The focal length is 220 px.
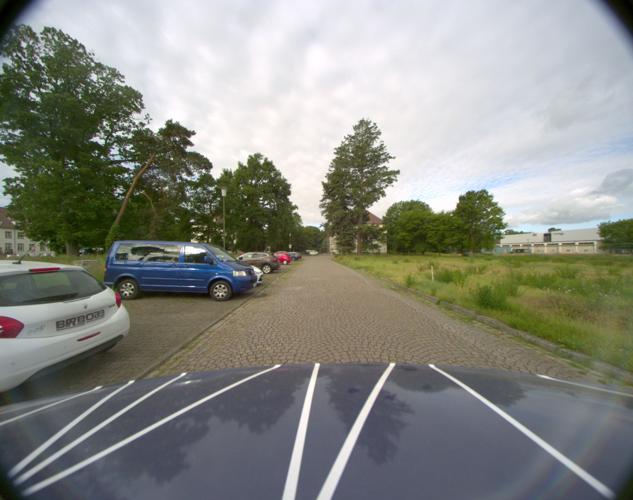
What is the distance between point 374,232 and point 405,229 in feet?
48.0

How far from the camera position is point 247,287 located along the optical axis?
24.8 ft

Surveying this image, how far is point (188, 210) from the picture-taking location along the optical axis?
138 feet

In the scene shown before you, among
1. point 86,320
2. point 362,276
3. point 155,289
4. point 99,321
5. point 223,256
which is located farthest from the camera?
point 362,276

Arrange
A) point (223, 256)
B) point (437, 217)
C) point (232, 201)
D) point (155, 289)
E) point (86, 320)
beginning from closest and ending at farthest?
point (86, 320)
point (155, 289)
point (223, 256)
point (232, 201)
point (437, 217)

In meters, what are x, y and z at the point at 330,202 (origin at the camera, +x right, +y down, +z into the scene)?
(2.88, -11.87, 52.38)

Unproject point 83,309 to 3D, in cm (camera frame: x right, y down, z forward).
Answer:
(-305, 74, 290)

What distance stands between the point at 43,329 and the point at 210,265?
188 inches

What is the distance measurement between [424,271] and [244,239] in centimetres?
4689

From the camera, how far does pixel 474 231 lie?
40728 millimetres

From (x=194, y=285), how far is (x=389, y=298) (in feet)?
21.3

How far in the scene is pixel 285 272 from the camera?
1815 cm

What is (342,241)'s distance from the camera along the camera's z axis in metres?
48.5

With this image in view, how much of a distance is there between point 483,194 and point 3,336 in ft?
150

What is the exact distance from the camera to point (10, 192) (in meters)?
39.2

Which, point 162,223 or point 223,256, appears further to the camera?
point 162,223

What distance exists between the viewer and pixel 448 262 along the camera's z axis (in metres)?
25.9

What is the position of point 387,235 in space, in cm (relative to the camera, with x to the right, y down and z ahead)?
(2342, -553, 7417)

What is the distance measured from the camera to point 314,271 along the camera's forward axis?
57.5 ft

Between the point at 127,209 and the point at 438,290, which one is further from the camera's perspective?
the point at 127,209

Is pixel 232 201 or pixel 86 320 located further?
pixel 232 201

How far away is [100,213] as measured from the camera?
29.5m

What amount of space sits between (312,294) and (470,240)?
40196 millimetres
